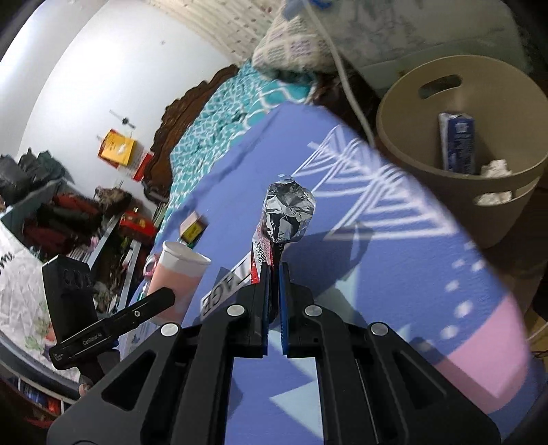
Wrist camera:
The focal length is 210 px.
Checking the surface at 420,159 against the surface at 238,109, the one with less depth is the surface at 420,159.
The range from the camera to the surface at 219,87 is 1.86 meters.
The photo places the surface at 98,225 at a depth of 1.59 meters.
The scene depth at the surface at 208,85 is 1.89 meters.
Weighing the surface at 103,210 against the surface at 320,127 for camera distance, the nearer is the surface at 320,127.
